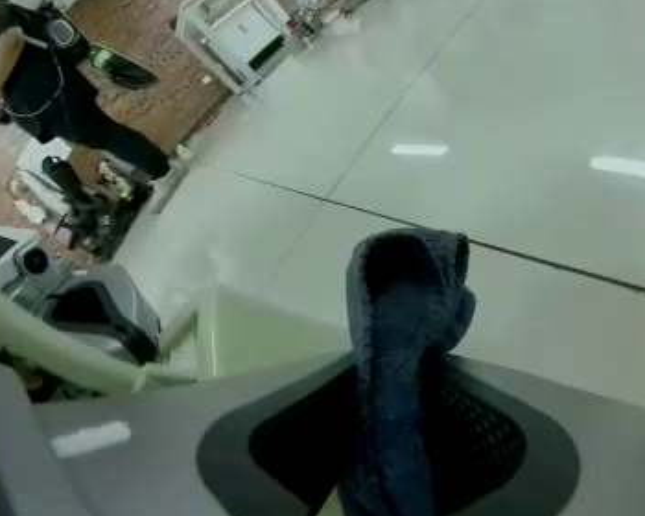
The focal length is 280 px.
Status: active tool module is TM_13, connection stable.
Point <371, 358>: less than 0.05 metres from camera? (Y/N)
N
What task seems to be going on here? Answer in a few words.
Handling a cloth with a gripper
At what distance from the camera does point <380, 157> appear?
0.286 metres
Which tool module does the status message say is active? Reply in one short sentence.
The active tool module is TM_13.
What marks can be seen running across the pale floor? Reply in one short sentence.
Thin dark lines run across the floor, crossing one another.
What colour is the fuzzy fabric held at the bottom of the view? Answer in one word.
Blue
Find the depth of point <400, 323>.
0.088 metres
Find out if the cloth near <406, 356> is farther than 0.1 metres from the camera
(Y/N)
N
